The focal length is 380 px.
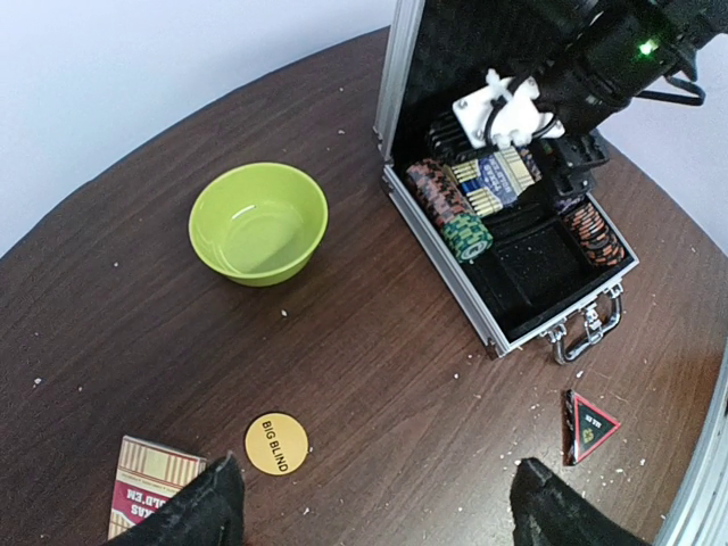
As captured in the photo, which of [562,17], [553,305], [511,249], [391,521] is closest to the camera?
[562,17]

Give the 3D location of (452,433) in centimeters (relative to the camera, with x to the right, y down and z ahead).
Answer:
(6.2, 11.8, 28.4)

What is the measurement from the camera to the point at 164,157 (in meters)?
0.376

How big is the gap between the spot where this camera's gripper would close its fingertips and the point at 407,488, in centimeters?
19.8

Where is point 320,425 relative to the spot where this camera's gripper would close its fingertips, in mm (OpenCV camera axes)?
(-42, 55, 183)

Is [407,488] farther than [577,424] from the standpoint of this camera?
No

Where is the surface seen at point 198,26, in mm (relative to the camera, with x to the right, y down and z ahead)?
(-199, -293, 336)

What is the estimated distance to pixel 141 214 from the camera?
0.340 meters

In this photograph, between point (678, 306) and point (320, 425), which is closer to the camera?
point (320, 425)

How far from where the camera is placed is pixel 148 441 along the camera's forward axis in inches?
9.89

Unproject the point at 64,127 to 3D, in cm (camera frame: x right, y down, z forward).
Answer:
(-32.8, -16.6, 29.1)

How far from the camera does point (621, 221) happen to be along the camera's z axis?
1.351ft

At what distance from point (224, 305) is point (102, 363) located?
0.413 feet

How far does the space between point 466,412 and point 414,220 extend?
175mm

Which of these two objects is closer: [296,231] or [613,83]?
[613,83]

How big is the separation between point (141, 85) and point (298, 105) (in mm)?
193

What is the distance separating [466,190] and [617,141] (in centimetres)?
34.7

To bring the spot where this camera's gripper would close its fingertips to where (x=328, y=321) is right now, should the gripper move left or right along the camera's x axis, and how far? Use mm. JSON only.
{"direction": "left", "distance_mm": 39}

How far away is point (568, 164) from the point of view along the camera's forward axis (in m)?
0.242

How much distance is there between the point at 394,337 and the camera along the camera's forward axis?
0.315 meters

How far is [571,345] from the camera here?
1.071 ft

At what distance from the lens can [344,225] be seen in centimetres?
35.8

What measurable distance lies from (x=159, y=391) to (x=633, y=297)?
47.9 cm

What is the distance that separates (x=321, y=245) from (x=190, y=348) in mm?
148

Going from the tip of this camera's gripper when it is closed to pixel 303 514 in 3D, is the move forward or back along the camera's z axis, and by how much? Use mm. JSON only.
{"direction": "forward", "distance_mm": 152}

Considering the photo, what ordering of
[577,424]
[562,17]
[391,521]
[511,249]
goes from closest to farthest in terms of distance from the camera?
[562,17] → [391,521] → [577,424] → [511,249]

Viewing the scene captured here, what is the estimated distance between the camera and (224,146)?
390 millimetres
